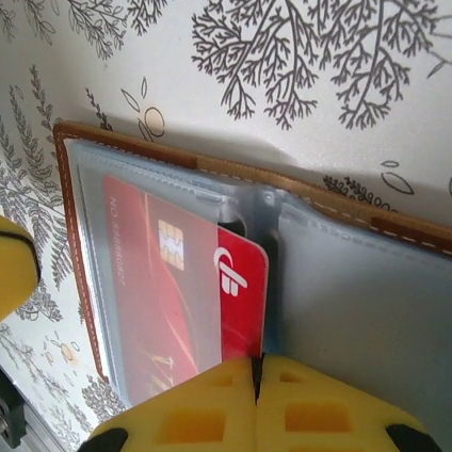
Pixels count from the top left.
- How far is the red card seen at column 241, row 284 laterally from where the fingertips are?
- Approximately 0.1 in to the left.
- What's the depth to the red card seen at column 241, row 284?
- 3.3 in.
